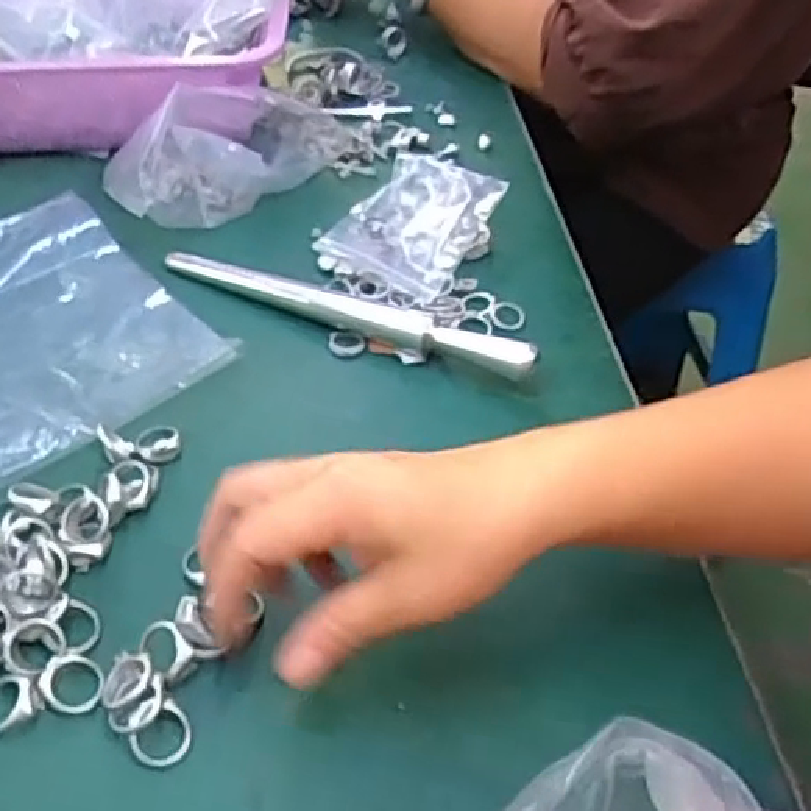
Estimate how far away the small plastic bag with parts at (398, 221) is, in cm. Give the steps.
Edge pixels: (319, 266), (506, 185)
Real size ≈ 13.0 cm
Size in the image = √((506 − 319)² + (266 − 185)²) = 204 px
Focal length ≈ 930 px
Depth = focal length × real size ÷ size in the image = 930 × 13.0 ÷ 204 = 59.3 cm
